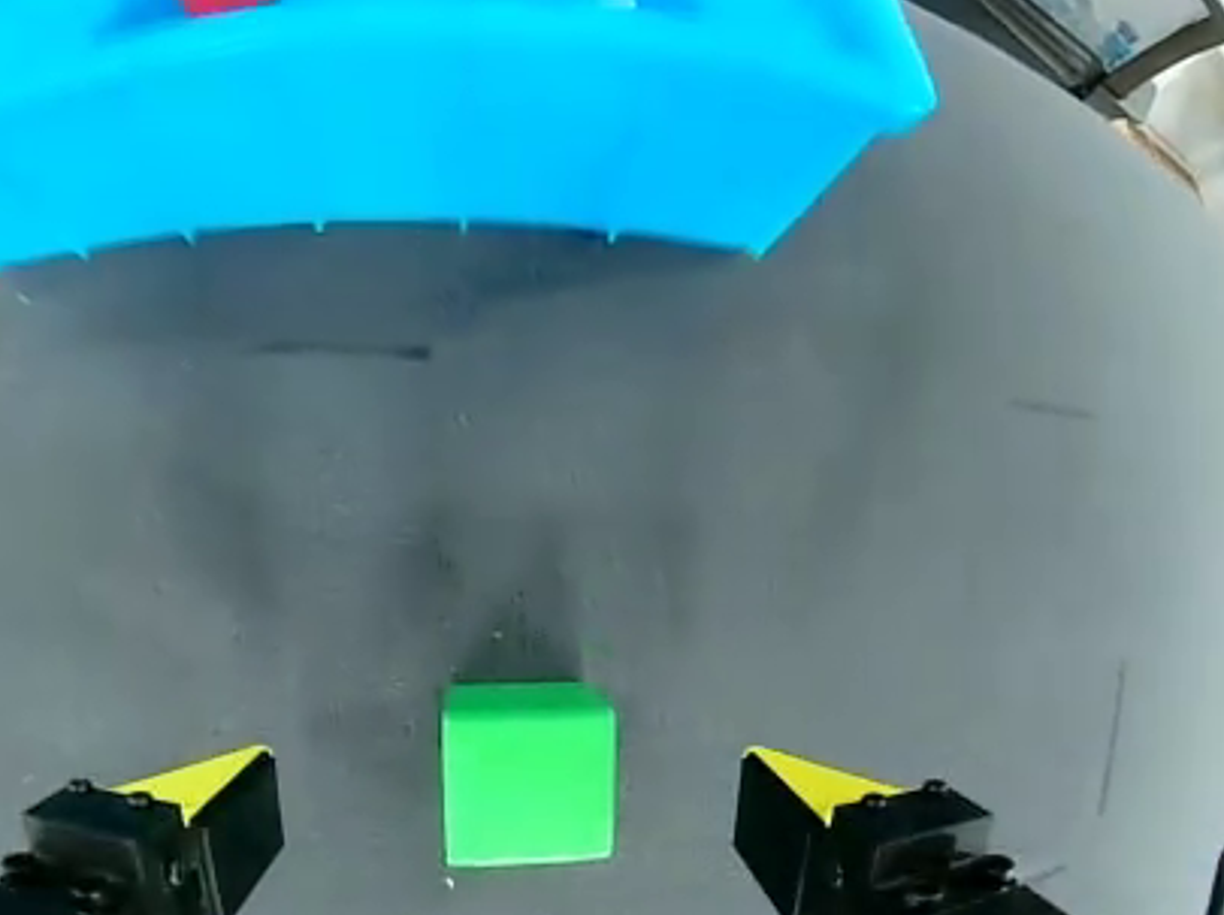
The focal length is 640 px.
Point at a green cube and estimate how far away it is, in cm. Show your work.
Location: (527, 774)
Edge pixels: (439, 774), (618, 774)
Size in the image = 618 − 439 = 179 px
Physical size ≈ 2.9 cm
Distance from the camera = focal length × physical size ÷ size in the image = 640 × 2.9 ÷ 179 = 10.4 cm
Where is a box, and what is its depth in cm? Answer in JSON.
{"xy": [388, 137], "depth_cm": 9.8}
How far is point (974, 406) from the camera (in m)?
0.14
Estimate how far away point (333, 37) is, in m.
0.07
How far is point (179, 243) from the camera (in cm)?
12.7
